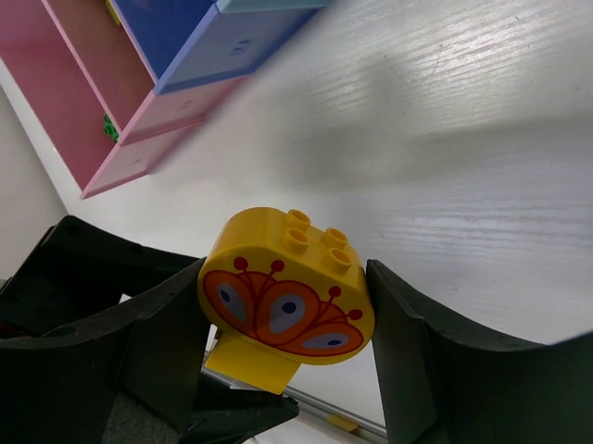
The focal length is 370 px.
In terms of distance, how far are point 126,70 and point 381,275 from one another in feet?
0.813

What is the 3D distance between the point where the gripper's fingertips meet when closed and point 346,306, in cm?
3.9

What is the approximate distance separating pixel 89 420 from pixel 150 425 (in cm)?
2.5

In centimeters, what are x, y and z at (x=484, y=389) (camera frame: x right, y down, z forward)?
(2.6, 2.5, 5.3)

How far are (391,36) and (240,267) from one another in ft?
0.466

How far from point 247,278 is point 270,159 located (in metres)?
0.173

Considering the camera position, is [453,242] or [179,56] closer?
[179,56]

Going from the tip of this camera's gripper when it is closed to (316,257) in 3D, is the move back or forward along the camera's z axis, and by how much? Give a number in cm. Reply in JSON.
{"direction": "back", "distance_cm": 3.2}

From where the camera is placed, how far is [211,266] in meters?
0.113

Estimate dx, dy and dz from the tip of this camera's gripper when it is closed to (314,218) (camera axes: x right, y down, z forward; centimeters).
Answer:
(1.3, -2.0, 12.2)

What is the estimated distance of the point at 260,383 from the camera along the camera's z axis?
0.133 meters

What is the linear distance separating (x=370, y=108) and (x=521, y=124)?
77 millimetres

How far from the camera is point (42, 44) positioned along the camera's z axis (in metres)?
0.366

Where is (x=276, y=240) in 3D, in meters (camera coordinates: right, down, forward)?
(-0.009, 0.007, 0.115)

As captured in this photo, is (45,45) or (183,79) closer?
(183,79)

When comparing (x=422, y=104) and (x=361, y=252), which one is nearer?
(x=422, y=104)

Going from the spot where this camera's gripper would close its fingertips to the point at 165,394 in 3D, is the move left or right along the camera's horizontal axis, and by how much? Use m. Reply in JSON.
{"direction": "left", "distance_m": 0.031}

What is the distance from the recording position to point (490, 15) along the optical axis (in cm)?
15.1

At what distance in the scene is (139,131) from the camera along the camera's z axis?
0.247 meters

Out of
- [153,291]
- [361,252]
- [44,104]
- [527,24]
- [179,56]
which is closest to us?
[153,291]

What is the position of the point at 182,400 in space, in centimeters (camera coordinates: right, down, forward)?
(-3.7, 5.5, 10.9)

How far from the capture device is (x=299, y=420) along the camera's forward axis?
1.381 ft

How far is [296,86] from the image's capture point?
0.231 meters

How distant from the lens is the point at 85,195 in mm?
350

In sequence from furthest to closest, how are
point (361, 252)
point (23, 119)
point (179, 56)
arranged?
point (23, 119)
point (361, 252)
point (179, 56)

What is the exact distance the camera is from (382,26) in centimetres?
18.1

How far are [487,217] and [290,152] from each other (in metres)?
0.134
